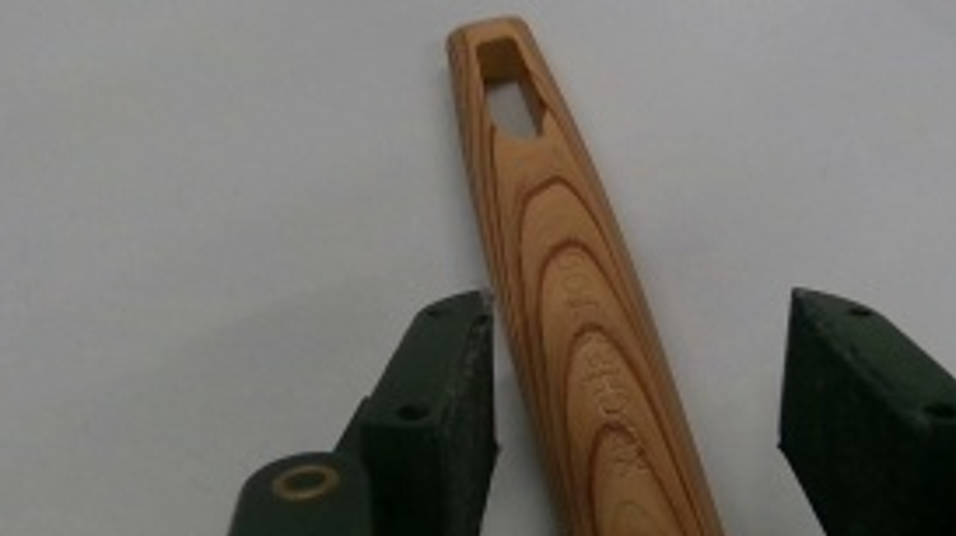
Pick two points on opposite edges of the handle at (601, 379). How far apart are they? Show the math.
True size: about 2.1 cm
Edge pixels: (526, 405), (662, 359)
Size in the image = sqrt((662 - 526)^2 + (405 - 359)^2) = 144 px
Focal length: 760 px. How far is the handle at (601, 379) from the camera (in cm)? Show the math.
Distance = focal length * true size / size in the image = 760 * 2.1 / 144 = 11.1 cm
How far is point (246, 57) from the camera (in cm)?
14.6
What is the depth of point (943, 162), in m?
0.15
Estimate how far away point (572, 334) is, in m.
0.11
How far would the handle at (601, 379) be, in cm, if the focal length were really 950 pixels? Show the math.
Distance = focal length * true size / size in the image = 950 * 2.1 / 144 = 13.9 cm
